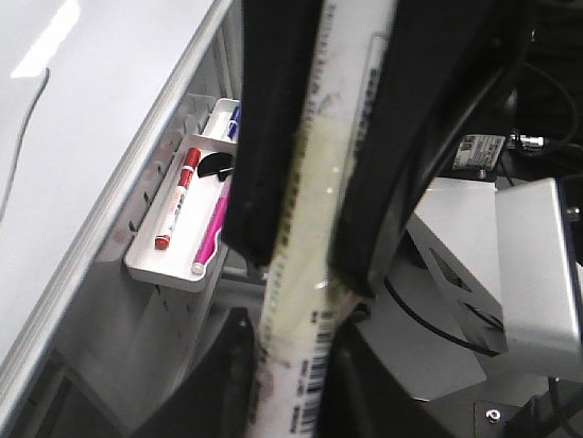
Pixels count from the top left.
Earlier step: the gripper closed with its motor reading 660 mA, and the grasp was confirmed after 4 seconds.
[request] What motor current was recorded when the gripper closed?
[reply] 660 mA
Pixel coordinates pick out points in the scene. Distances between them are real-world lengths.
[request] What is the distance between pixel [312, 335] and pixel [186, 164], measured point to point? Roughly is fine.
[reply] 551 millimeters
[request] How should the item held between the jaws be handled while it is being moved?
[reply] Grip it firmly, without crushing it.
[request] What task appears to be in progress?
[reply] Apparently, handling a marker near a whiteboard.
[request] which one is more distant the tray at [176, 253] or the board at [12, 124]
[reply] the tray
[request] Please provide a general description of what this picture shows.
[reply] A dark gripper holds a pale, marker-like object in the foreground, with a white board, trays of coloured pens and some robotic equipment behind it.
